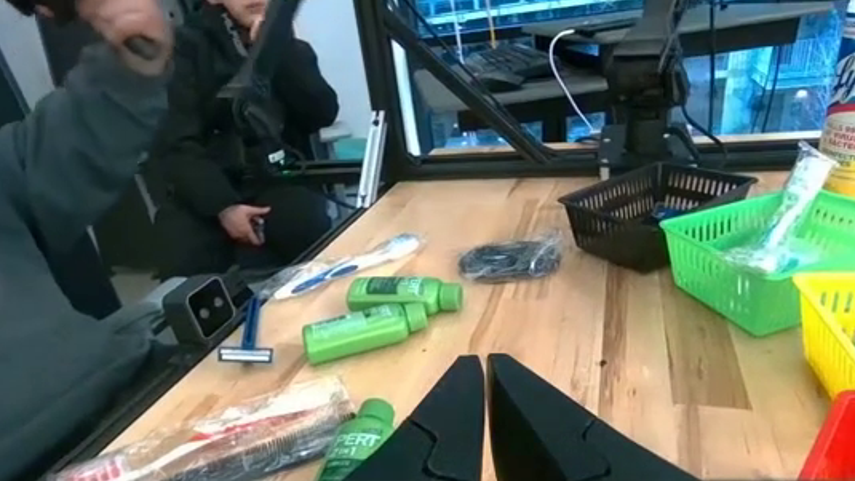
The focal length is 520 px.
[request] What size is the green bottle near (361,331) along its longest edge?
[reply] 3.9 in
